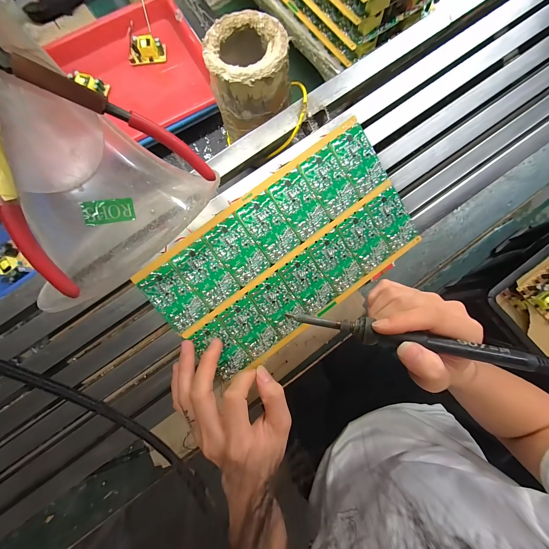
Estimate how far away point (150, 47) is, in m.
0.400
